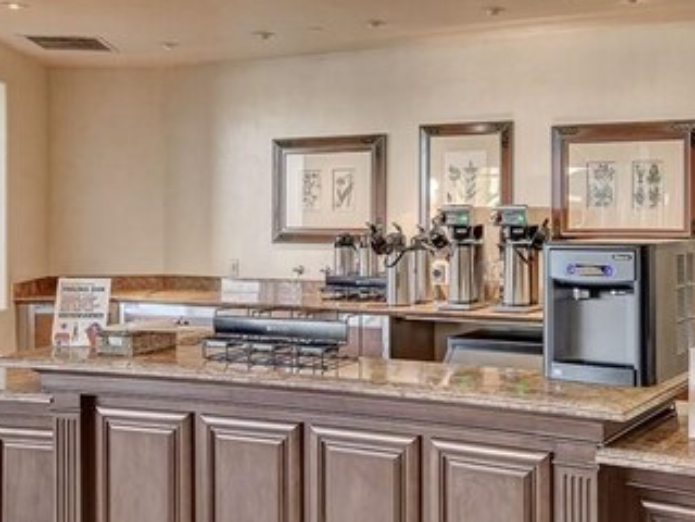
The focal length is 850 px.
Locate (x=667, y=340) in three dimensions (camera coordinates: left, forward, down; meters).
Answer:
(-1.03, 2.63, 0.26)

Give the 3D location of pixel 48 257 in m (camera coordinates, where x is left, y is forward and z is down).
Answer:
(2.26, 6.86, -0.04)

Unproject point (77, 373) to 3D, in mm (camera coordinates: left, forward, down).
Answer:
(973, 3277, 403)

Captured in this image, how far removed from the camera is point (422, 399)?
2.65 meters

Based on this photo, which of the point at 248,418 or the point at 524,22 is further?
the point at 524,22

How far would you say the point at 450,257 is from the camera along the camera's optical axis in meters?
5.26

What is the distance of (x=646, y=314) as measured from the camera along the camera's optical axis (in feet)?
8.26

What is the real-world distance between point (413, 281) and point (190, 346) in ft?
6.99

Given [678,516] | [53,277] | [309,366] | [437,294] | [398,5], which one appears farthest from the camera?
[53,277]

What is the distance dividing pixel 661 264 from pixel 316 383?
1.17m

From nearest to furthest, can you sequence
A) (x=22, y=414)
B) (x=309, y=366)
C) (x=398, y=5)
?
(x=309, y=366) → (x=22, y=414) → (x=398, y=5)

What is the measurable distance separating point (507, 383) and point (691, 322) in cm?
73

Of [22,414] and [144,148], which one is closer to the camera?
[22,414]

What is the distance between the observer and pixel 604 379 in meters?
2.58

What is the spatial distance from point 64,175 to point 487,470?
16.9ft

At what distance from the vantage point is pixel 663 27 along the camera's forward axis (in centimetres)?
492

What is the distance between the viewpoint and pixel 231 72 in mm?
6575

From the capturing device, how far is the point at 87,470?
3334mm

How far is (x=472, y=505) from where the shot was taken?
8.59 feet

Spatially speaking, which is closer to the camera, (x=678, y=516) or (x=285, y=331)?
(x=678, y=516)

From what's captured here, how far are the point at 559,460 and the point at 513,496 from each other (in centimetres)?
20

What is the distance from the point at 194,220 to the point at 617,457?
4.93 m

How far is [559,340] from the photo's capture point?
2690 mm
